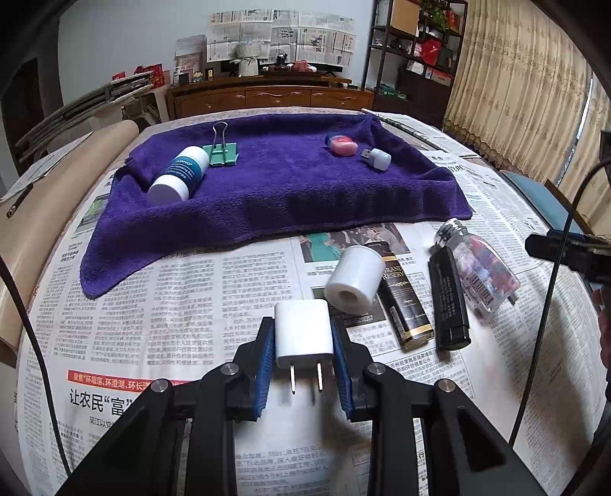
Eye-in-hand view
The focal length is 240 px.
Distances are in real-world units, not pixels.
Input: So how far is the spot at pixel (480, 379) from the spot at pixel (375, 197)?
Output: Roughly 15.7 cm in a straight line.
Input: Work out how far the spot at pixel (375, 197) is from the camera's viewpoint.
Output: The depth is 17.4 cm.
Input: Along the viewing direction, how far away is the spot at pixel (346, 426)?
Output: The depth is 9.6 cm.
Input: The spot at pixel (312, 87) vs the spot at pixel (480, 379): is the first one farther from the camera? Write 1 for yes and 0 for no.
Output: 1
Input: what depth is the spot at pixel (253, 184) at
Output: 21.3 cm or so.
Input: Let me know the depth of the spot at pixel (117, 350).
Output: Its depth is about 10.6 cm.
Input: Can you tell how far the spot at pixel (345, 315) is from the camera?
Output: The camera is 13.8 cm from the spot at pixel (345, 315).
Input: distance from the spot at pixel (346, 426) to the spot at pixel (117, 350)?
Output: Estimated: 14.1 cm.
